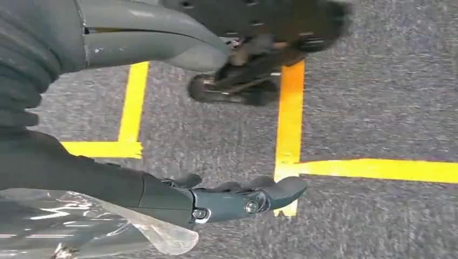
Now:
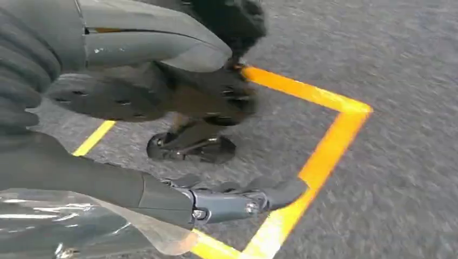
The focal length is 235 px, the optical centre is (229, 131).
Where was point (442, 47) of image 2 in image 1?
out of view
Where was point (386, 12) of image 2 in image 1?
out of view
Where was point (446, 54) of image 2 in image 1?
out of view
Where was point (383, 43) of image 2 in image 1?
out of view
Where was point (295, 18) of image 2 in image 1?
out of view
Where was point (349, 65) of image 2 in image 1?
out of view
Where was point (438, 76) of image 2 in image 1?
out of view
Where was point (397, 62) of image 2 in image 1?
out of view
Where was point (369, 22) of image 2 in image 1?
out of view
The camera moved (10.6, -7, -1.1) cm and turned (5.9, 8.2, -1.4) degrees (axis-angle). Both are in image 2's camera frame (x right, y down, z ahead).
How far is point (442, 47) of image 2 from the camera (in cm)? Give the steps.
Match in image 1: out of view, so can't triangulate
Estimated depth ≈ 28.3 cm
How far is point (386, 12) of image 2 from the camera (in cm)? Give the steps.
Match in image 1: out of view, so can't triangulate
Estimated depth ≈ 31.0 cm
